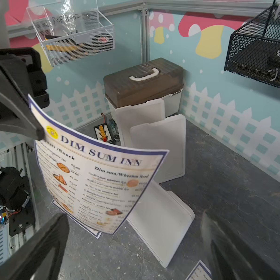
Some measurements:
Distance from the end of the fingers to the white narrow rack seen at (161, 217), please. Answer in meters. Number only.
0.296
